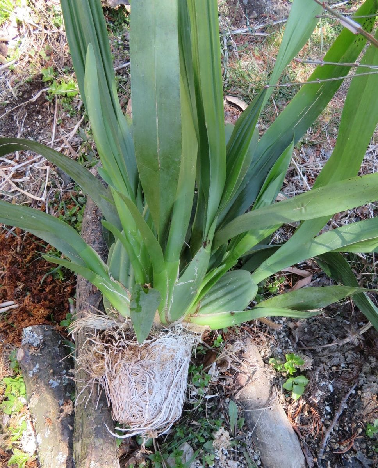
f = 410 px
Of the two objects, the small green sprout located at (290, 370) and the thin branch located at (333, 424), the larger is the thin branch.
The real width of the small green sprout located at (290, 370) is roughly 4 cm.
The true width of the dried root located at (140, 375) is 12 cm.
